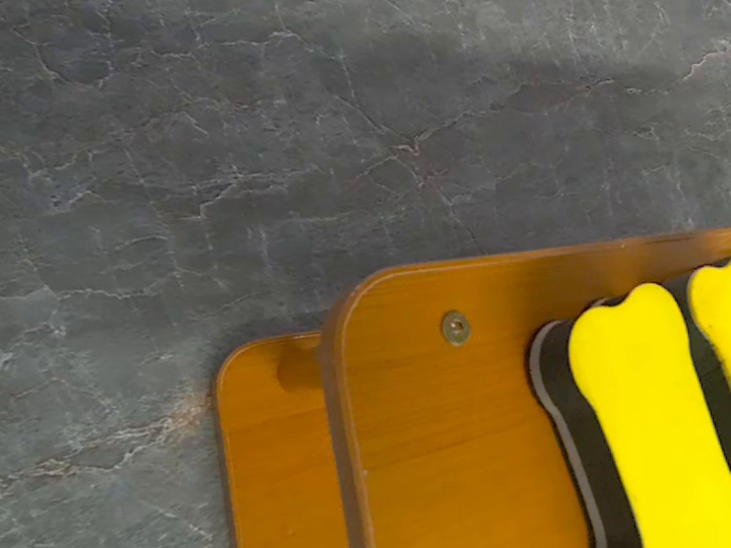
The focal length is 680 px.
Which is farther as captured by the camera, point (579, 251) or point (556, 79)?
point (556, 79)

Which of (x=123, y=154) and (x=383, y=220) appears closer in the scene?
(x=123, y=154)

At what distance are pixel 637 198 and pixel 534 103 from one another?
0.083m

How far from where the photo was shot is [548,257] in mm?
175

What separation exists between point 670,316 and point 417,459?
72 millimetres

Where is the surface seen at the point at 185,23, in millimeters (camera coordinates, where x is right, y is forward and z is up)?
(-72, 305, 98)

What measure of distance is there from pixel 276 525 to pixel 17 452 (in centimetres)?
9.0

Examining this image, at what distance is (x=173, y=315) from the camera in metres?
0.280

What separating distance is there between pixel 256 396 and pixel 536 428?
14.0cm

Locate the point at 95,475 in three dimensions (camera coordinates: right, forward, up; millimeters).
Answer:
(-91, 260, -66)

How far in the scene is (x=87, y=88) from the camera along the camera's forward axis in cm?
28.5

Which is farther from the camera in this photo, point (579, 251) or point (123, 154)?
point (123, 154)

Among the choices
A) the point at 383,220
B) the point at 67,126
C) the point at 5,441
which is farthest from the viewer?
the point at 383,220

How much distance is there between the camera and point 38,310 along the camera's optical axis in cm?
26.4

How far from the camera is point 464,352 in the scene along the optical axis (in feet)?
0.526

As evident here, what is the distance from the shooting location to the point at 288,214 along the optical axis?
12.01 inches

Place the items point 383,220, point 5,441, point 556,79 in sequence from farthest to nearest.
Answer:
1. point 556,79
2. point 383,220
3. point 5,441

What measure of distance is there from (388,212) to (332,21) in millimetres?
89

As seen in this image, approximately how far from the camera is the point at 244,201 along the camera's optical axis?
299 mm

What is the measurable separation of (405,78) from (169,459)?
0.194m

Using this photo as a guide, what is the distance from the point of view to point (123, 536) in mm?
260

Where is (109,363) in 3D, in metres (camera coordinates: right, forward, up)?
(-0.090, 0.269, -0.031)

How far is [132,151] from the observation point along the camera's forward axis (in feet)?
0.940
